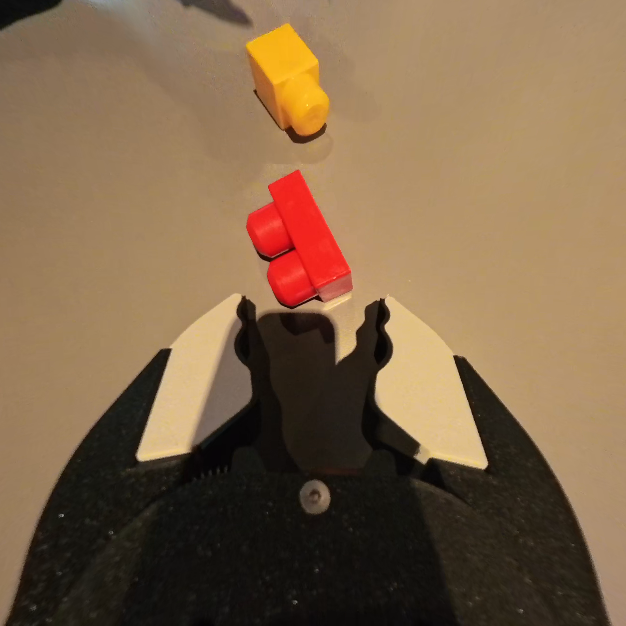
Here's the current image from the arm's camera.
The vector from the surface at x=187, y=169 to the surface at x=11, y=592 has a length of 0.25 m.
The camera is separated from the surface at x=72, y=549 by 0.04 m.
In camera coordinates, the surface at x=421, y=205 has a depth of 0.16 m.
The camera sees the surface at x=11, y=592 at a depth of 0.13 m.
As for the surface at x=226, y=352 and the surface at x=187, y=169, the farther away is the surface at x=187, y=169.
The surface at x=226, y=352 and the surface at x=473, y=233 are 0.16 m apart.
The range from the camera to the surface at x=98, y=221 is 0.18 m.
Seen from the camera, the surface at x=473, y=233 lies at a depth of 0.16 m.
